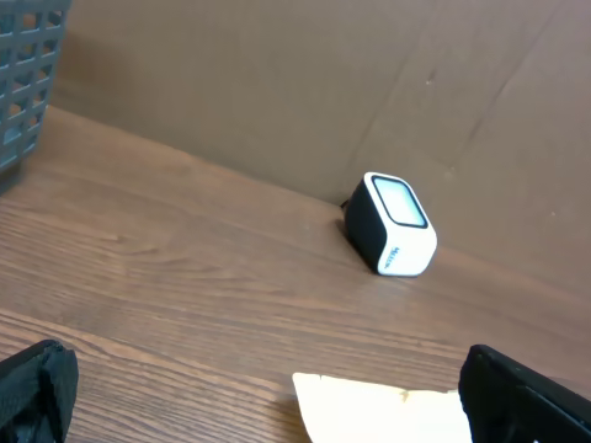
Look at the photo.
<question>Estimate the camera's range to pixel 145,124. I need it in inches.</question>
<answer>Estimated at 23.6 inches.</answer>
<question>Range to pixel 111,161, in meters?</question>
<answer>About 0.489 meters from the camera.</answer>
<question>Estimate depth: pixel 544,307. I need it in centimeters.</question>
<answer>It's roughly 64.4 centimeters from the lens.</answer>
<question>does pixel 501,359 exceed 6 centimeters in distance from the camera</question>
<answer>Yes</answer>
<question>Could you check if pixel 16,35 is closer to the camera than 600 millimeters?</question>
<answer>Yes</answer>
